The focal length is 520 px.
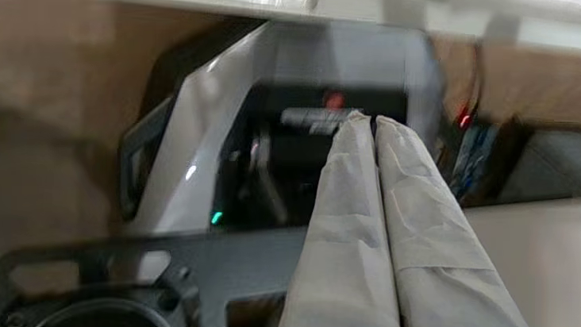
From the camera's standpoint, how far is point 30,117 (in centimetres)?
92.9

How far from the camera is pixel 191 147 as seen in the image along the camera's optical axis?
30.45 inches

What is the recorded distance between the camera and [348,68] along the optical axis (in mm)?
774

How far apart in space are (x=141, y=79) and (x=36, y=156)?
231mm

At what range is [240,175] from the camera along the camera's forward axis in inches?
32.90

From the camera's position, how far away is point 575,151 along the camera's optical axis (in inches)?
45.95

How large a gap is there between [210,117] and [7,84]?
15.32 inches

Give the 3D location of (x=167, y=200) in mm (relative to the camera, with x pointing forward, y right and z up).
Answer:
(812, -189, -57)

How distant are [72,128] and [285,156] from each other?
406 mm

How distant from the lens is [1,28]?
0.844 metres

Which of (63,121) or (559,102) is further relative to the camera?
(559,102)

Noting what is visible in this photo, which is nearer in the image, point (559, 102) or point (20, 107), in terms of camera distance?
point (20, 107)

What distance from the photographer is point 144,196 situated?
0.818 m

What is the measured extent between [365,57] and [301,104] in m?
0.120

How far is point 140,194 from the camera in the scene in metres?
0.829

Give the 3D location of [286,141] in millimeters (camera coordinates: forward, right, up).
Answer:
(820, -6, 34)

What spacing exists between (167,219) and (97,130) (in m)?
0.264

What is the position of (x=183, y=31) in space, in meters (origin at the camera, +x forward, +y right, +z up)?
(0.922, -0.187, 0.232)

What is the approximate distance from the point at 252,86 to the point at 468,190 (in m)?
0.820

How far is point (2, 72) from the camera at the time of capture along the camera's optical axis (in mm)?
881

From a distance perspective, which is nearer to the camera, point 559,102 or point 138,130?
point 138,130
